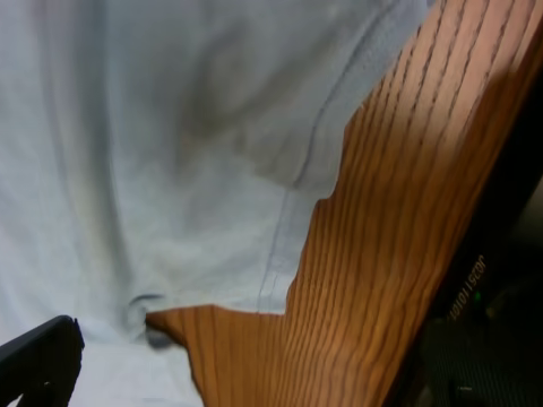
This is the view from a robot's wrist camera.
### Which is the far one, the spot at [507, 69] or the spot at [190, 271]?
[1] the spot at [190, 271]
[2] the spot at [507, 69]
[1] the spot at [190, 271]

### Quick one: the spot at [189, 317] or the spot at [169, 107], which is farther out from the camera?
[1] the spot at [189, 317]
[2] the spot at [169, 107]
[1] the spot at [189, 317]

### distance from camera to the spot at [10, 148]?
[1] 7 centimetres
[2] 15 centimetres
[2] 15 centimetres

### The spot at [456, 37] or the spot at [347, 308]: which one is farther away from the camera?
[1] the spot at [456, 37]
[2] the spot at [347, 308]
[2] the spot at [347, 308]

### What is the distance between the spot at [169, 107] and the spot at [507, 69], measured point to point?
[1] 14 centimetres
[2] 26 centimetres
[1] 14 centimetres

